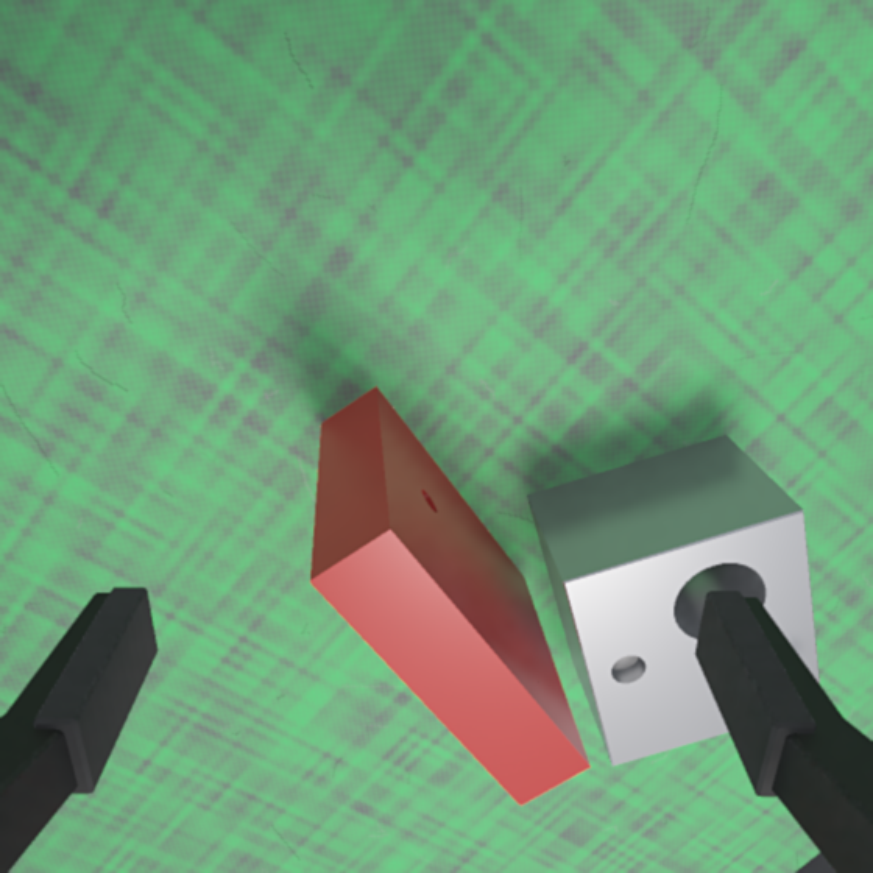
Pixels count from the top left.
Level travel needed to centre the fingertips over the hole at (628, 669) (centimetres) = 9.7 cm
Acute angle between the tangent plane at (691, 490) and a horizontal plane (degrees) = 90 degrees
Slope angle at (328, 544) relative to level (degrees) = 90 degrees
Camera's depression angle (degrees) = 64 degrees
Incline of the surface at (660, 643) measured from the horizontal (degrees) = 0 degrees
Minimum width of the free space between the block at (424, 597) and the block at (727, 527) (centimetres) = 0.8 cm
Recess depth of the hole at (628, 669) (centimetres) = 0.6 cm
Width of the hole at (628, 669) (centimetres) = 1.0 cm
